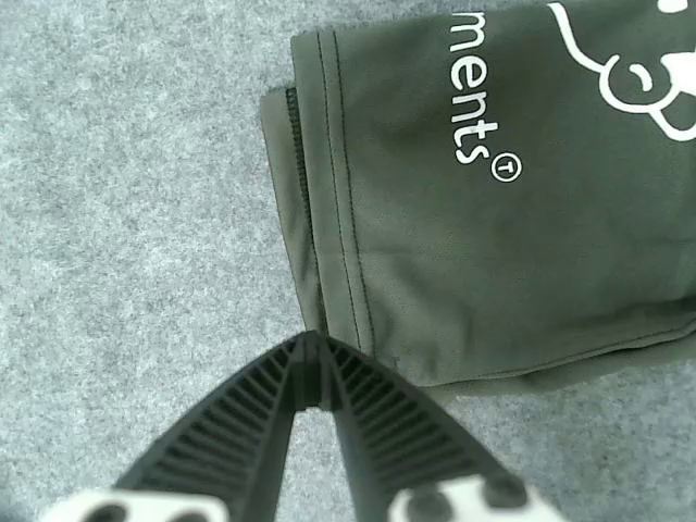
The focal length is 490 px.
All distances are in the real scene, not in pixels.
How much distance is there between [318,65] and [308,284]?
0.090 m

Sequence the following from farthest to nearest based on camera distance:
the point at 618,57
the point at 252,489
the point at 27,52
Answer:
the point at 27,52 > the point at 618,57 > the point at 252,489

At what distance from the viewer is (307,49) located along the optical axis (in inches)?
7.72

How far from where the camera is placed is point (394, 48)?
0.193 m

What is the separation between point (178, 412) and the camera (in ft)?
0.770

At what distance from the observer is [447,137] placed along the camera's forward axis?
0.200 meters

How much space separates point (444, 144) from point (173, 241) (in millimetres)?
127

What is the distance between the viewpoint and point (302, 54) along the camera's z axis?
0.196 meters

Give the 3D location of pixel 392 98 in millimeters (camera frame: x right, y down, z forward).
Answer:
(18, -66, 197)

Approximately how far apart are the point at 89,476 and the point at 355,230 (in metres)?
0.179

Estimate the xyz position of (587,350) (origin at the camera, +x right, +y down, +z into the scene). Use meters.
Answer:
(0.101, 0.037, 0.206)

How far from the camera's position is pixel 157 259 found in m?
0.225

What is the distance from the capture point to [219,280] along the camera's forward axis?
0.739 feet

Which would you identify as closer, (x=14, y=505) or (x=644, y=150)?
(x=644, y=150)

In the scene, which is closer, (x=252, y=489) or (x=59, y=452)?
(x=252, y=489)

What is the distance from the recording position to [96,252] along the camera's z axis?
0.741ft

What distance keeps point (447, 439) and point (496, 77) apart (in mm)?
152
